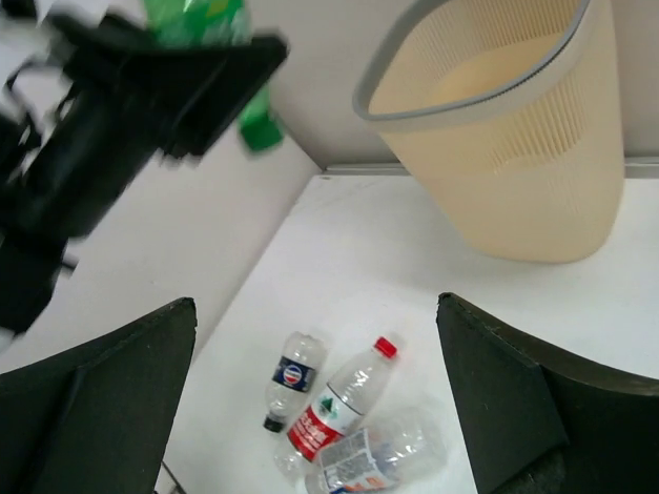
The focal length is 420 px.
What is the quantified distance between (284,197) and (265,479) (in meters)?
0.62

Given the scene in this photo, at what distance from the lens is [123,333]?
0.347 feet

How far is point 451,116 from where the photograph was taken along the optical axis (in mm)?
373

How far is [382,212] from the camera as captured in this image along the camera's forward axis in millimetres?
810

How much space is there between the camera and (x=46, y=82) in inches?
27.22

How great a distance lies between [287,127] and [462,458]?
0.81 meters

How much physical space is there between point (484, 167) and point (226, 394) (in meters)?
0.61

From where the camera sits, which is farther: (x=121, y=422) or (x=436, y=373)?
(x=436, y=373)

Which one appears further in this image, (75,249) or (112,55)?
(75,249)

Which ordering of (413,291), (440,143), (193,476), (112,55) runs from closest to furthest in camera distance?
(112,55), (440,143), (413,291), (193,476)

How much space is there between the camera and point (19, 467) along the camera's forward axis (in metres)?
0.07

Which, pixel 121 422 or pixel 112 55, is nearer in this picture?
pixel 121 422

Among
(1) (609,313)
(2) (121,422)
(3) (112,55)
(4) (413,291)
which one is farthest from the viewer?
(4) (413,291)

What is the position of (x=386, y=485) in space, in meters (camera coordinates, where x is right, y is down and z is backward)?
(0.067, 0.282, -0.486)

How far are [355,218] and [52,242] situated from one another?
2.006 feet

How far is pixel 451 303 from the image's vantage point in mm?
132

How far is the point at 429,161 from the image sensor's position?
0.46m

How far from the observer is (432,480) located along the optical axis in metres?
0.48

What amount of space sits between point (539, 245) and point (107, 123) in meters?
0.49

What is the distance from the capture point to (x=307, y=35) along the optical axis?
0.72m

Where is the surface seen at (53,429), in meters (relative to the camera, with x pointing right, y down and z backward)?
(-0.049, 0.033, -0.073)

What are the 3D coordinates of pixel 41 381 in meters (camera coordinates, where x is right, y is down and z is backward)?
(-0.054, 0.025, -0.077)

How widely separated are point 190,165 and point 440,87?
0.53 metres
